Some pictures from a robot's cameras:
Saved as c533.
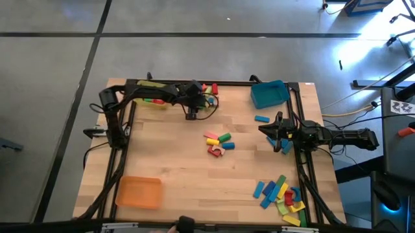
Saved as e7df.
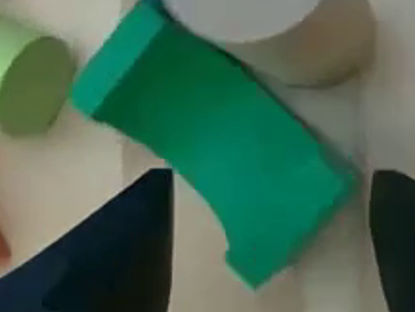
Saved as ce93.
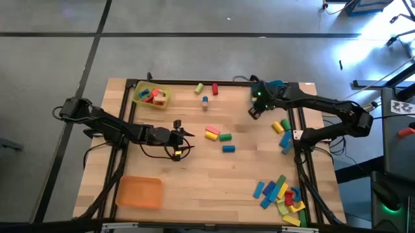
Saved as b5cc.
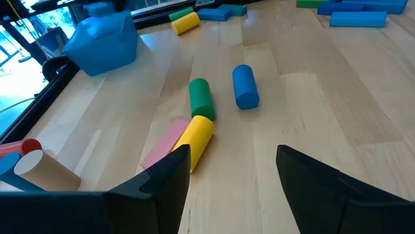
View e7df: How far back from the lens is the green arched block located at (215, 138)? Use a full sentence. The z-distance from the camera to the green arched block located at (215, 138) is 133 mm.
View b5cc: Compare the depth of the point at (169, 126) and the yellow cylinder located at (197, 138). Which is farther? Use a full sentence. Comparing the yellow cylinder located at (197, 138) and the point at (169, 126), the more distant object is the point at (169, 126).
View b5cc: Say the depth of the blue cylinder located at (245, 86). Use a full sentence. Measured from the camera, the blue cylinder located at (245, 86) is 262 mm away.
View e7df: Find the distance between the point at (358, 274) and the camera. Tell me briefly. The point at (358, 274) is at a depth of 145 mm.
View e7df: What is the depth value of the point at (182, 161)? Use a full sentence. The estimated depth of the point at (182, 161) from the camera is 135 mm.
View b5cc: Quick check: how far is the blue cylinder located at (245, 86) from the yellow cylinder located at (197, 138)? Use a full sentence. The real-world distance between the blue cylinder located at (245, 86) and the yellow cylinder located at (197, 138) is approximately 90 mm.
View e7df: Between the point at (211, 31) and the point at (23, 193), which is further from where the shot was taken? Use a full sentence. In terms of distance to the camera, between the point at (23, 193) and the point at (211, 31) the larger belongs to the point at (23, 193).
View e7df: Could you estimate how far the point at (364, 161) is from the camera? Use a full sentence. From the lens, the point at (364, 161) is about 145 mm away.
